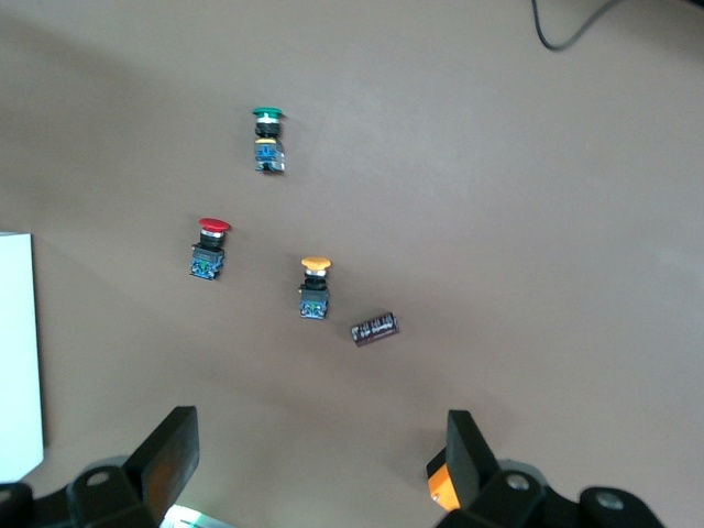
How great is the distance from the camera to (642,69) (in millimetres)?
527

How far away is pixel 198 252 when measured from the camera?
1.848 ft

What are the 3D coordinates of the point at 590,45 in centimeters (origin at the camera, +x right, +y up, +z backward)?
(29.3, 27.4, -52.5)

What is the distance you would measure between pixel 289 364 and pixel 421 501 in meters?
0.29

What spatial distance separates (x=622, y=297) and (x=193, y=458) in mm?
599

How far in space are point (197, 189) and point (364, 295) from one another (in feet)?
0.89

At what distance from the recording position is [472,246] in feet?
1.88

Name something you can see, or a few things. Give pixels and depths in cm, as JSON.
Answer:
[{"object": "green-capped button", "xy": [267, 138], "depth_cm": 54.0}]

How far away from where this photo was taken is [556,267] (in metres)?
0.57

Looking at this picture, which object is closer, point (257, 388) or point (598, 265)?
point (598, 265)

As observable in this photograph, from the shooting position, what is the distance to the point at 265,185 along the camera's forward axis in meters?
0.57

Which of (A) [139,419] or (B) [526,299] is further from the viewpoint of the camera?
(A) [139,419]

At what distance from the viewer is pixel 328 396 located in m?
0.62

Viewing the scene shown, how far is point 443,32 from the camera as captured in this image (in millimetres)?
531

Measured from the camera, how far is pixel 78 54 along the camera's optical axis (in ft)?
1.83

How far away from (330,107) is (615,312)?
18.66 inches

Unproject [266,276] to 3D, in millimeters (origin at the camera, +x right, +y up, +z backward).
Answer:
(-122, -15, -593)

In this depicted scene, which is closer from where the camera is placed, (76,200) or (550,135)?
(550,135)
